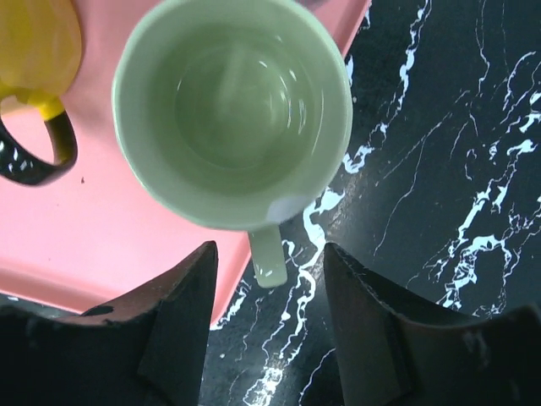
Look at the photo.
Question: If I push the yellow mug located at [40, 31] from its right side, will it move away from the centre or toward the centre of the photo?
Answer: Away from the centre.

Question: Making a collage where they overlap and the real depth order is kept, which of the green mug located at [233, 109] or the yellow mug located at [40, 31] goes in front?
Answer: The yellow mug.

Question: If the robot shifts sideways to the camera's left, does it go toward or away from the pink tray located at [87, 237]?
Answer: Toward.

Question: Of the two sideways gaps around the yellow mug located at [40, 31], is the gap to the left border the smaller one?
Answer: Yes.

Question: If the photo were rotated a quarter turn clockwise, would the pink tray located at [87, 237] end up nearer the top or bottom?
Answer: Top.

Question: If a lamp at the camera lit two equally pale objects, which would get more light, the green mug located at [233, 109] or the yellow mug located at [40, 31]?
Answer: The yellow mug.

